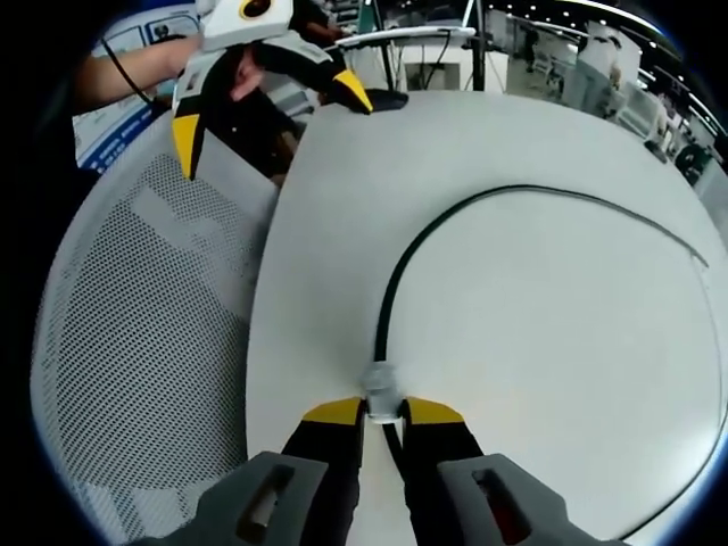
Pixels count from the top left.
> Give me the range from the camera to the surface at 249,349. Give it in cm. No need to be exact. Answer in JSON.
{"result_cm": 15}
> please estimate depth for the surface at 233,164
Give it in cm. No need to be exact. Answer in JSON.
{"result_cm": 21}
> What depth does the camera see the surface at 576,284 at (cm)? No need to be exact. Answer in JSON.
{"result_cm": 14}
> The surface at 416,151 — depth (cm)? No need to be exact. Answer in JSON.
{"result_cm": 24}
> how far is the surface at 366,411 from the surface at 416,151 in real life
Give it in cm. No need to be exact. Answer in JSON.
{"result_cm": 25}
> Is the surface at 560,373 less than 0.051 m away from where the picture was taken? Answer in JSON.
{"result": false}
